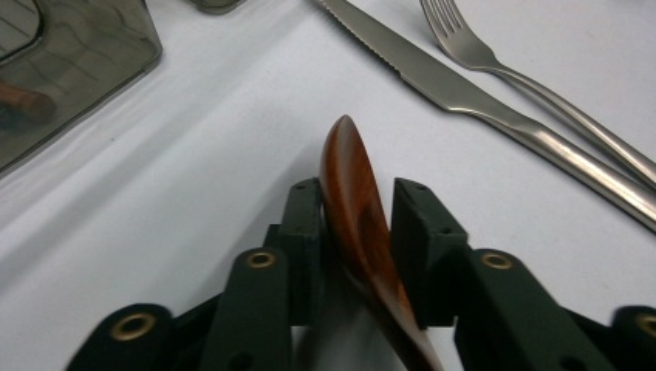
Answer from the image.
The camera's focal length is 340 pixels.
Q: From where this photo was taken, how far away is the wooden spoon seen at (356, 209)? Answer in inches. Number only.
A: 3.4
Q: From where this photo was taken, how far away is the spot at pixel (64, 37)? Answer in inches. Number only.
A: 4.0
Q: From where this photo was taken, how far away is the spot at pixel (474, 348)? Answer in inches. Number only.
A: 2.5
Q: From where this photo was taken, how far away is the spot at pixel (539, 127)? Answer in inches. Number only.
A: 5.5
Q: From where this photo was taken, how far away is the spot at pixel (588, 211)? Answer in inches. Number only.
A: 5.2
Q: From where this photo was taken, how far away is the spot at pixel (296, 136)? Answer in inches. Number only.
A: 5.1
